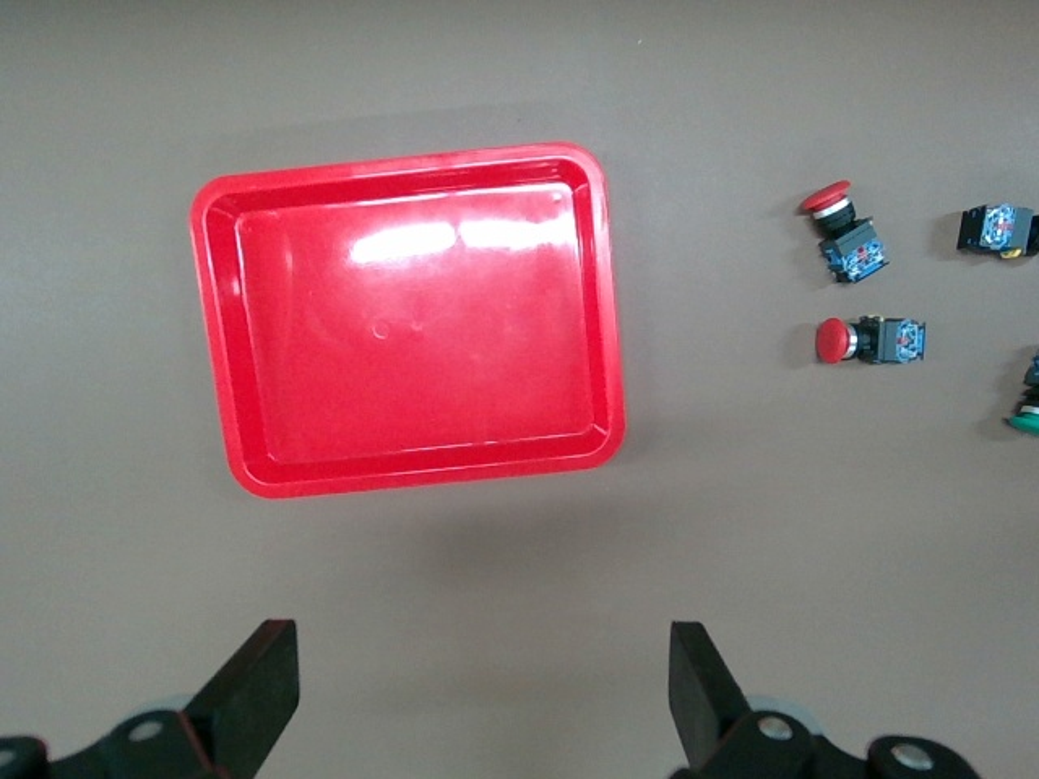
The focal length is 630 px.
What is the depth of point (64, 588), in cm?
56.3
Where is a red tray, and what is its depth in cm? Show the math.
Position in the image: (408, 163)
Opposite edges: (209, 341), (616, 301)
Apparent size = √((616 − 209)² + (341 − 301)²) = 409 px
True size ≈ 33.1 cm
Depth = focal length × true size ÷ apparent size = 630 × 33.1 ÷ 409 = 51.0 cm
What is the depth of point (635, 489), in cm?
55.6
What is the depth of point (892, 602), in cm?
57.2
